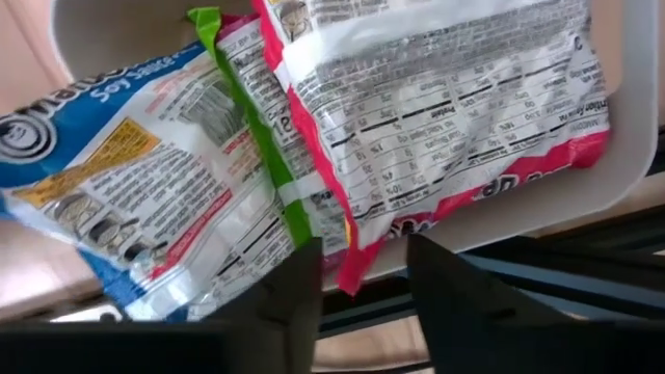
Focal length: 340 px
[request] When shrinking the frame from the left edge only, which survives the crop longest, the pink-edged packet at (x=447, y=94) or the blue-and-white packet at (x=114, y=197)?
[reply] the pink-edged packet
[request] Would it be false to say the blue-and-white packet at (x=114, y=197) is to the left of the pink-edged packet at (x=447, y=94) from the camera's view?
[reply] no
